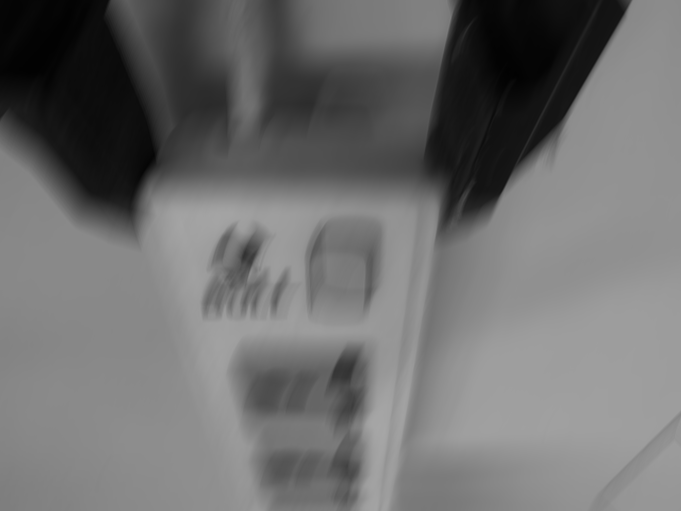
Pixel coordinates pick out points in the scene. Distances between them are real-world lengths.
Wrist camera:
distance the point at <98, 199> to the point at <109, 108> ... 1.6 centimetres
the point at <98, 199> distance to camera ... 7.2 centimetres
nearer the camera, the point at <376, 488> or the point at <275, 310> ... the point at <275, 310>
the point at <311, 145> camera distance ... 8.4 centimetres
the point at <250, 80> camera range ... 8.0 centimetres
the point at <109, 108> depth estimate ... 7.0 centimetres
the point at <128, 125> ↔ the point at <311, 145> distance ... 3.4 centimetres
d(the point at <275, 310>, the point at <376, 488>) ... 9.2 centimetres
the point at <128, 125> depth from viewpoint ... 7.6 centimetres
